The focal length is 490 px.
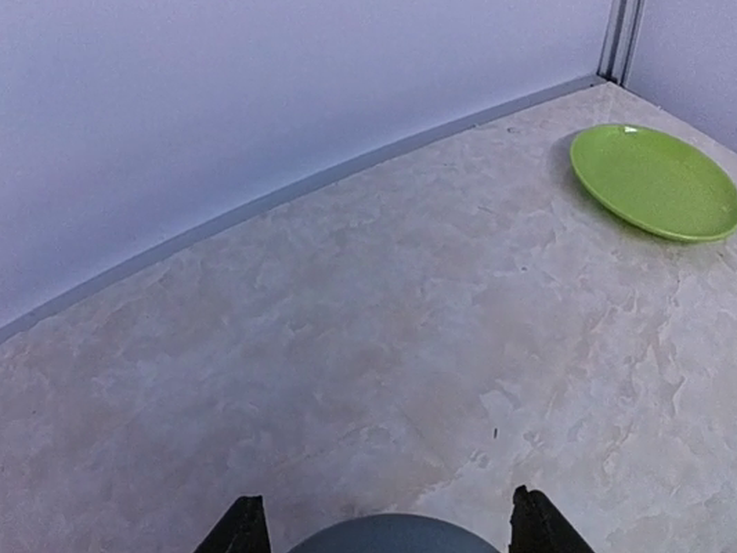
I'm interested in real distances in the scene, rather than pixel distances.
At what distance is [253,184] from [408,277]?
0.156 m

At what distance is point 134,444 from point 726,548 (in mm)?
294

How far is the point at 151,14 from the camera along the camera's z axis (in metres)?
0.245

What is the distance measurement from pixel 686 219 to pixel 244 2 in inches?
13.59

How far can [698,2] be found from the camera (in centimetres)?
40.2

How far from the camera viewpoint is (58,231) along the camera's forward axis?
11.42 inches

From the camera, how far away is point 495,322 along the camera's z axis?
262 mm

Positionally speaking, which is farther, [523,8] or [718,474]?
[523,8]

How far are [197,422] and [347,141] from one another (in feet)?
0.851

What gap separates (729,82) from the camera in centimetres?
42.0

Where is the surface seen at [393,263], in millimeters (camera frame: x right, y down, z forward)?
(15, -8, 296)

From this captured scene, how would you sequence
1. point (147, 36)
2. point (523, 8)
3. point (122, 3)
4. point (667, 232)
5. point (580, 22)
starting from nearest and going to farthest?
point (122, 3), point (147, 36), point (667, 232), point (523, 8), point (580, 22)

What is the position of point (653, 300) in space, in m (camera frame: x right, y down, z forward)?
(0.175, 0.015, 0.266)

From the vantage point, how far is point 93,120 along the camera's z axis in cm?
26.4

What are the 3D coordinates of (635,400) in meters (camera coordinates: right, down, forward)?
(0.138, 0.064, 0.222)

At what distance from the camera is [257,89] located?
321mm

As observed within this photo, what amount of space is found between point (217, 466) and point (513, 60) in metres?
0.443

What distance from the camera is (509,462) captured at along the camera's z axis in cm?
20.6

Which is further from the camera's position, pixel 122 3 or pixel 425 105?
pixel 425 105

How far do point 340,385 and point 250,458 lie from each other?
58mm

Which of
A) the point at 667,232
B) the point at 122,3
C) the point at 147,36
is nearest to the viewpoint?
the point at 122,3

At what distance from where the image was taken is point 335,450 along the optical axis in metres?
0.216

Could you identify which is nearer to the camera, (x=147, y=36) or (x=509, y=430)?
(x=509, y=430)
